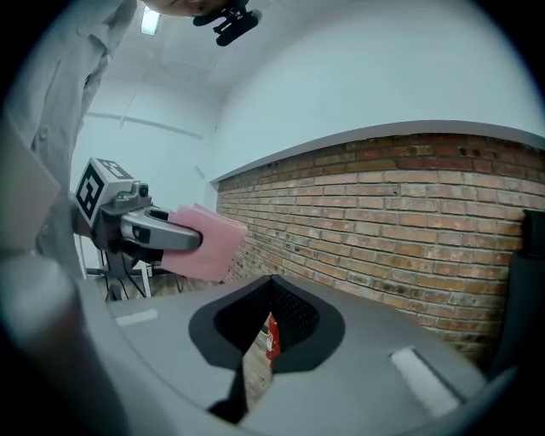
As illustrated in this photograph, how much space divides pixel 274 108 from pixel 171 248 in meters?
0.806

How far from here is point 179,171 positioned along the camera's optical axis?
1382mm

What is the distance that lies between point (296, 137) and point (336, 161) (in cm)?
19.9

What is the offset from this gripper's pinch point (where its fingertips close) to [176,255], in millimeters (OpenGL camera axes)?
(-124, -2, -40)

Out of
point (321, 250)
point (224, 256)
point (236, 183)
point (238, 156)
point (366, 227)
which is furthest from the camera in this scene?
point (236, 183)

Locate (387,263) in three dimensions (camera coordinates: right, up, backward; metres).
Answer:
(0.397, -0.170, -0.348)

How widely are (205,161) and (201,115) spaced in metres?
0.685

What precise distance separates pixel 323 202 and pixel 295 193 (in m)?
0.166

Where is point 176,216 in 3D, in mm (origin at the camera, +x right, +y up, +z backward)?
(-125, -2, -143)

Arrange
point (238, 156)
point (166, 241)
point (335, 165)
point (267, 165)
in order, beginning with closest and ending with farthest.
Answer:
point (166, 241), point (335, 165), point (267, 165), point (238, 156)

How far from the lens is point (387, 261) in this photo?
349 millimetres

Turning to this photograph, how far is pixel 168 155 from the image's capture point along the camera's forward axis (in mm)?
1260

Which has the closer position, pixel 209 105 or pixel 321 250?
pixel 321 250

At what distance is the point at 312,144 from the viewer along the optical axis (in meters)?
0.483

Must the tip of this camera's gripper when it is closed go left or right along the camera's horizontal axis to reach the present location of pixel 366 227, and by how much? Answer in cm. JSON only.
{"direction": "right", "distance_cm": 34.8}

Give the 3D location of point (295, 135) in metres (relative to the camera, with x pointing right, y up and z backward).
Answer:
(0.097, 0.344, -0.504)

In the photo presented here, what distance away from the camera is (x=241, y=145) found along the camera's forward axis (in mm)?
862

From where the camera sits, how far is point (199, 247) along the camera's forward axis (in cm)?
15.6

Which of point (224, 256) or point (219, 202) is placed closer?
point (224, 256)

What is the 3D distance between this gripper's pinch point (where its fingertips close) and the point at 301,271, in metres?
0.582

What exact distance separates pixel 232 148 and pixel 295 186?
0.692 m

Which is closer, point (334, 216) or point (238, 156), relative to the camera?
point (334, 216)

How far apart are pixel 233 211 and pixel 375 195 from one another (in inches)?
42.59

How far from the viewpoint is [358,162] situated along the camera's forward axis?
0.428 m

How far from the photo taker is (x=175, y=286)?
4.132ft

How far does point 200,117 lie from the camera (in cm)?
139.2

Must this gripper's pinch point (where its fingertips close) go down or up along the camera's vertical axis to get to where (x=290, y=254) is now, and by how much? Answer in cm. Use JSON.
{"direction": "down", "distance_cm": 15.9}
